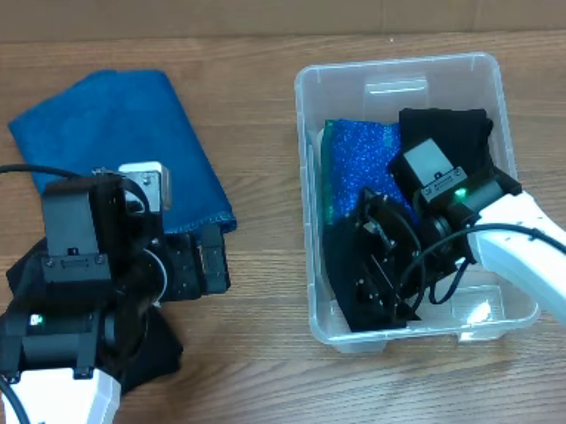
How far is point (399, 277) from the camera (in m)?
0.750
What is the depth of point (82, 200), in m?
0.494
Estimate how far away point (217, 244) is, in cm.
65.3
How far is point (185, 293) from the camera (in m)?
0.640
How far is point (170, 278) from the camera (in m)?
0.627
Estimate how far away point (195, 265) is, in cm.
63.2
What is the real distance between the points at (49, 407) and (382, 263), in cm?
38.9
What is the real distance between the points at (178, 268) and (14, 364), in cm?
20.4
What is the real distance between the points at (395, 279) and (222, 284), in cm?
19.2
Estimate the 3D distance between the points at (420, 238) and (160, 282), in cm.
27.4
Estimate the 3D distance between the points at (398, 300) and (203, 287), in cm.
21.3
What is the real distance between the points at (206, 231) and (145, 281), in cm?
9.6
